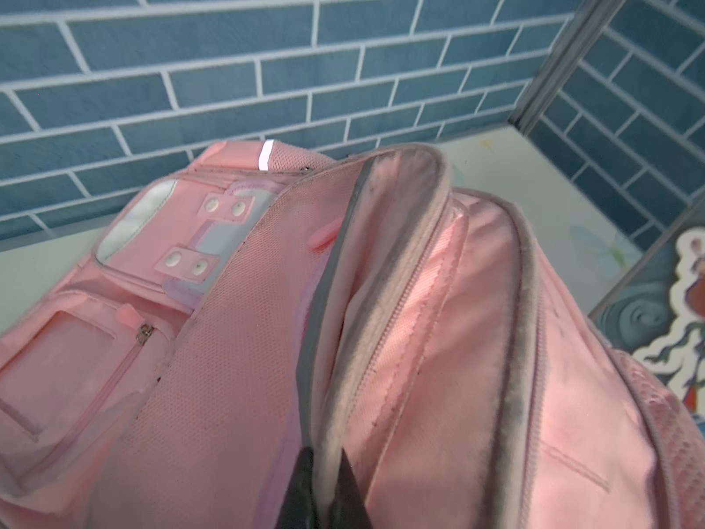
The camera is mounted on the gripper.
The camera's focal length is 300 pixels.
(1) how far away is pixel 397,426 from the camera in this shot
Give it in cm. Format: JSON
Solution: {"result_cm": 9.8}
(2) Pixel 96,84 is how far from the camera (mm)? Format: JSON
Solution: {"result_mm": 256}
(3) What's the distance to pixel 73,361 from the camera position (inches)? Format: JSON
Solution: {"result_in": 9.2}
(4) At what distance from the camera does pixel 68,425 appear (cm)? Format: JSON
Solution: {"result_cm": 20.5}
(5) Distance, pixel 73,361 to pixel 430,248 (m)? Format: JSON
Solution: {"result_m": 0.319}
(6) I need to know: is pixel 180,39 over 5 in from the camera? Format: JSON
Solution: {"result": true}
